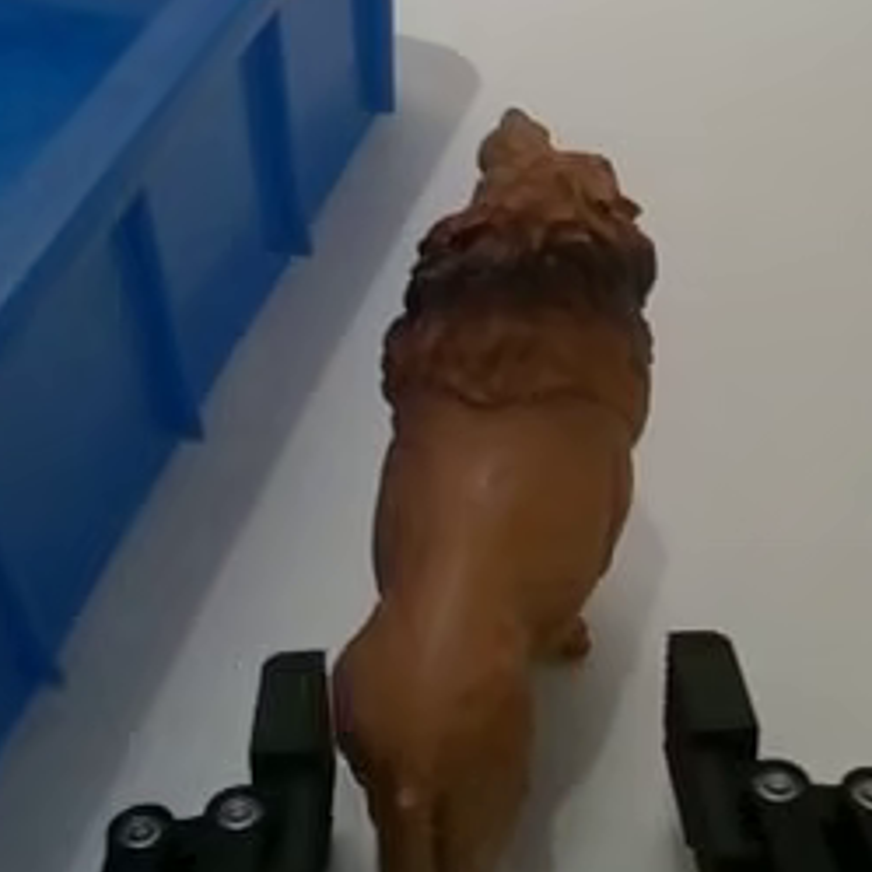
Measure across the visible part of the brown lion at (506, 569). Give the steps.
Real size ~ 2.8 cm
Edge pixels: (376, 551), (598, 583)
Size in pixels = sqrt((598 - 376)**2 + (583 - 551)**2) = 224 px
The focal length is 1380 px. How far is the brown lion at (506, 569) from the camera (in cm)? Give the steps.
Depth = focal length * real size / size in pixels = 1380 * 2.8 / 224 = 17.2 cm
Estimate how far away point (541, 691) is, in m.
0.199
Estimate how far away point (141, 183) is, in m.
0.183
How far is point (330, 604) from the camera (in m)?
0.209
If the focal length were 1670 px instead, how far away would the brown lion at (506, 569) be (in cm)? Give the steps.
Depth = focal length * real size / size in pixels = 1670 * 2.8 / 224 = 20.9 cm
